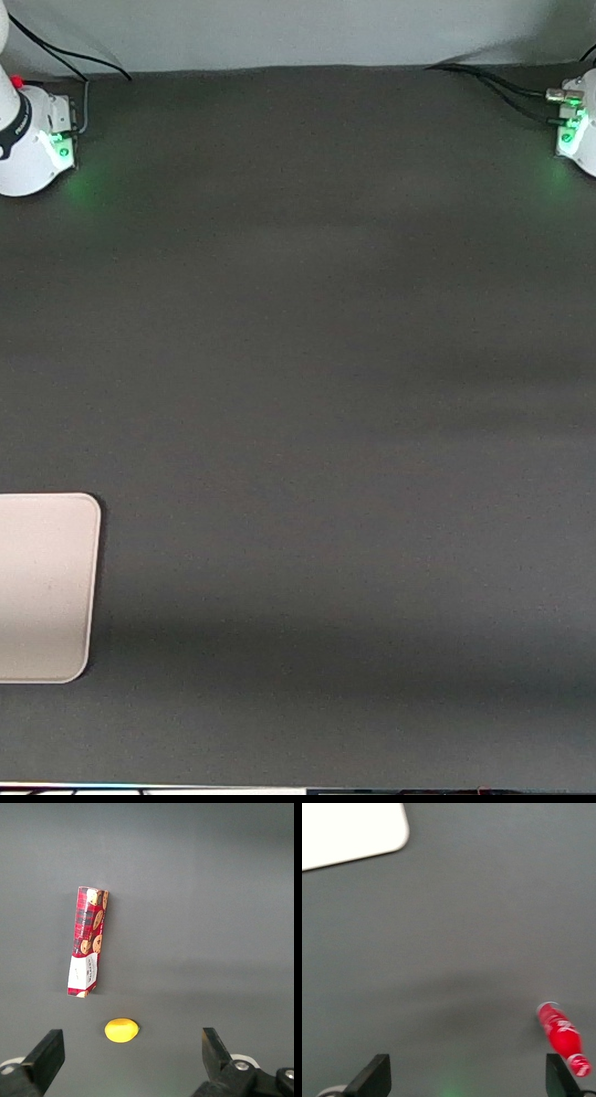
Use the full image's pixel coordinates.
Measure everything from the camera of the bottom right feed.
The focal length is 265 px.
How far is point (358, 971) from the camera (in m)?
0.51
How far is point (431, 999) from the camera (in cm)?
53.6
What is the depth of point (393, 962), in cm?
50.9
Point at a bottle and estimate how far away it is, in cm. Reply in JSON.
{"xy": [563, 1038], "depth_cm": 42.8}
